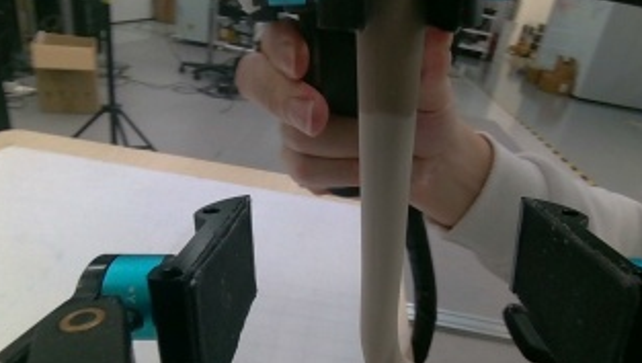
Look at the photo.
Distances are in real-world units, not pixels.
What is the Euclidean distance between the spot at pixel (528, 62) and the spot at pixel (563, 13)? 1.7 ft
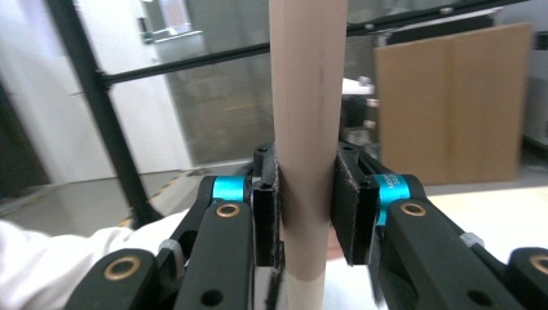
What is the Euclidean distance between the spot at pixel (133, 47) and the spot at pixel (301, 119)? 9.2 ft
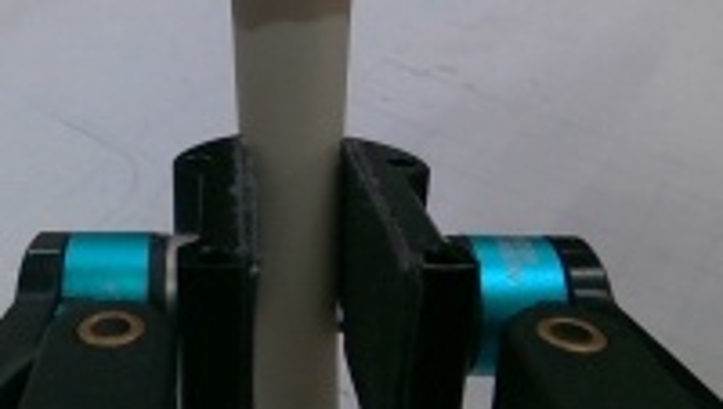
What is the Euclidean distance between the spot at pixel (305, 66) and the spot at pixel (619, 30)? 1.3 ft
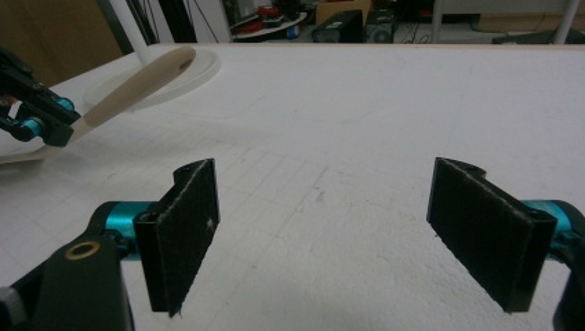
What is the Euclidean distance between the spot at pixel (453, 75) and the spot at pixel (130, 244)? 1.1 ft
